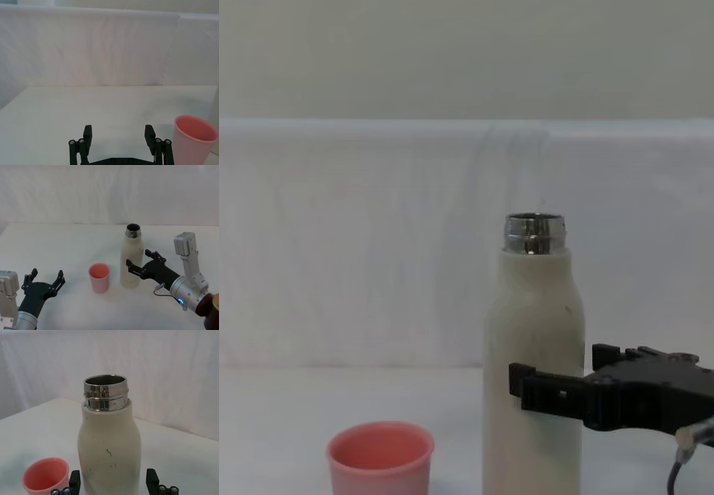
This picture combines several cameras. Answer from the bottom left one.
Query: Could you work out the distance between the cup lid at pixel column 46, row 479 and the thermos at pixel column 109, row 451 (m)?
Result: ~0.184 m
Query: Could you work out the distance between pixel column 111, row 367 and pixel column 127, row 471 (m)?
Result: ~0.423 m
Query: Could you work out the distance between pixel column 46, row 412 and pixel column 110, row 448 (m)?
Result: ~0.563 m
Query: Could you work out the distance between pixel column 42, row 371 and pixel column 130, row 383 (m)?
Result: ~0.453 m
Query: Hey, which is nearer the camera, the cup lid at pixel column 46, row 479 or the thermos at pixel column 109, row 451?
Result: the thermos
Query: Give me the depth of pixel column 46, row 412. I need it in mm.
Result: ~650 mm
